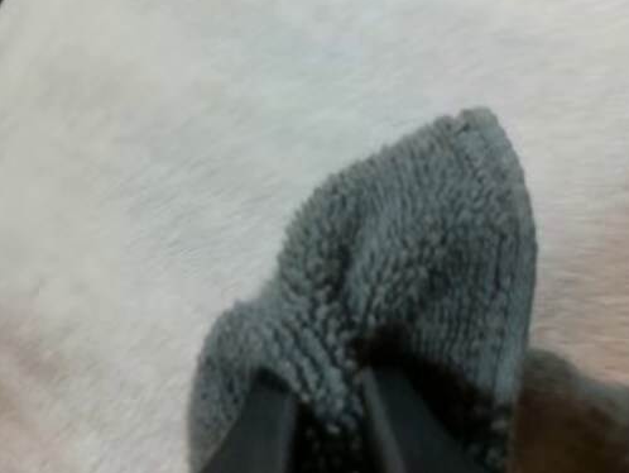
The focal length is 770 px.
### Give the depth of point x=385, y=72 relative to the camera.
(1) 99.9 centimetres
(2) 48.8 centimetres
2

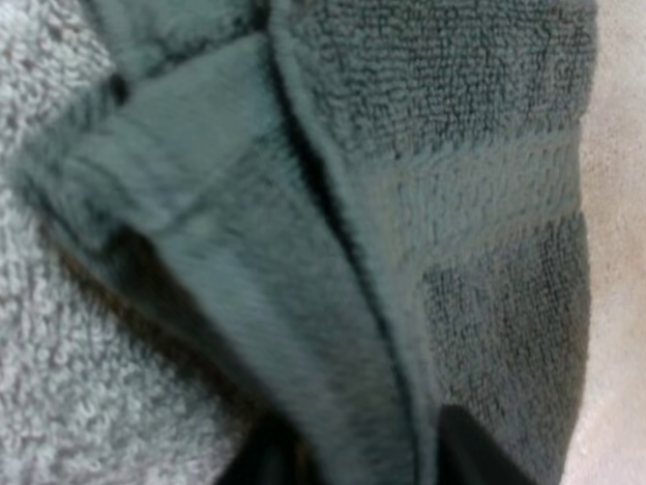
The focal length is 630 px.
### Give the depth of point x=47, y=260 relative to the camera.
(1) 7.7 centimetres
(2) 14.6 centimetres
1

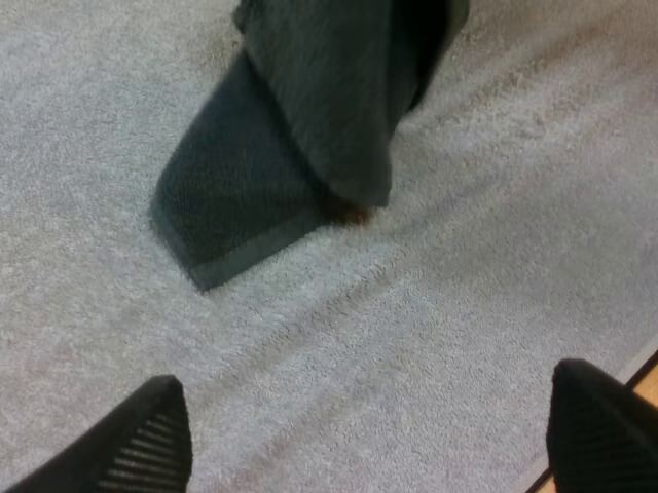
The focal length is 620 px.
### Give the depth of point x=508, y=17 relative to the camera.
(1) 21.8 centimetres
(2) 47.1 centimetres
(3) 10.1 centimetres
2

